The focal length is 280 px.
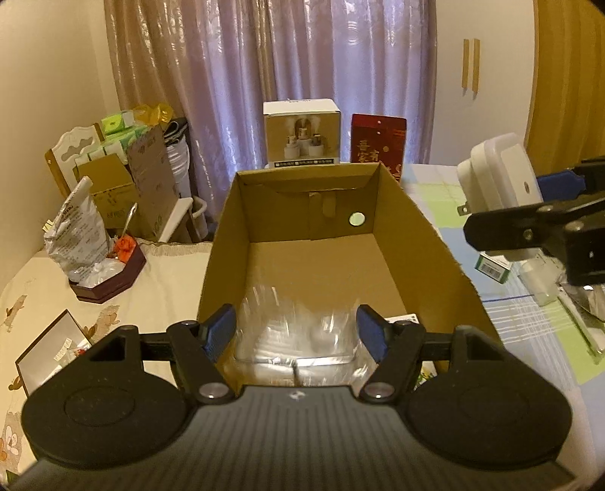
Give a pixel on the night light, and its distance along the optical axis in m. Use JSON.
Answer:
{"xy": [499, 170], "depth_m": 0.100}

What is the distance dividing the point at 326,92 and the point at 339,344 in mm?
1382

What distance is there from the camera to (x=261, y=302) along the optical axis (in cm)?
35.3

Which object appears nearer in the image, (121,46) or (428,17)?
(428,17)

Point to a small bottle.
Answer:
[537,281]

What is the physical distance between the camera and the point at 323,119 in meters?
0.444

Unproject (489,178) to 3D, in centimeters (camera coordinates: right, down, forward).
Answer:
(8.8, -2.8, 10.4)

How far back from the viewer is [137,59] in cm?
121.8

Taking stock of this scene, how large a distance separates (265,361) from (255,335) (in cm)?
3.7

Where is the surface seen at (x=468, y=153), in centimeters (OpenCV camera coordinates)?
(71.9, -36.3, 97.5)

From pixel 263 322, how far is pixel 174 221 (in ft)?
3.265

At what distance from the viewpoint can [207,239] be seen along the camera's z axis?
5.256 feet

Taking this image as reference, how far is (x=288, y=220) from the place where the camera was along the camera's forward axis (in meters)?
0.425

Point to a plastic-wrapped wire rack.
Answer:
[299,355]

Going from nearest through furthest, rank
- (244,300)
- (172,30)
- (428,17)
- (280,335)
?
1. (280,335)
2. (244,300)
3. (428,17)
4. (172,30)

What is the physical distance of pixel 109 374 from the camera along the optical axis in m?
0.056

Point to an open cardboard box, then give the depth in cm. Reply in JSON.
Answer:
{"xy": [416, 215], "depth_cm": 28.1}

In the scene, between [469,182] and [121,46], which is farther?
[121,46]

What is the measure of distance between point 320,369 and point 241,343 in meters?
0.095

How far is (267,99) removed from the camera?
1.308 m

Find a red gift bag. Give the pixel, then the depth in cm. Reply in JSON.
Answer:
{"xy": [378, 145], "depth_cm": 48.4}

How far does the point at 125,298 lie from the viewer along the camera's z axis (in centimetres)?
72.5

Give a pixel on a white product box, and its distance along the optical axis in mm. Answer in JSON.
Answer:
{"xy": [301, 132], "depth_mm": 454}
